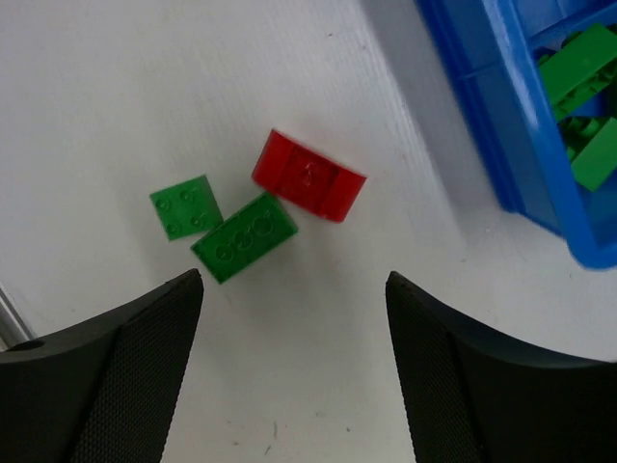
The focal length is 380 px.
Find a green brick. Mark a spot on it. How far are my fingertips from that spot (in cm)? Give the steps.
Where the fingertips would meet: pixel (292, 279), depth ≈ 14.9 cm
Green brick: pixel (262, 224), depth ≈ 23.5 cm
Forward = object depth - fingertip depth = 23.5 - 14.9 = 8.6 cm
Right of the fingertips ≈ -2.2 cm
Down from the fingertips ≈ -2.5 cm
Distance = √(forward² + right² + down²) = √(8.6² + (-2.2)² + (-2.5)²) = 9.2 cm
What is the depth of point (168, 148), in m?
0.23
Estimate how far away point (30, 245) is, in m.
0.26
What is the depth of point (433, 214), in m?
0.23
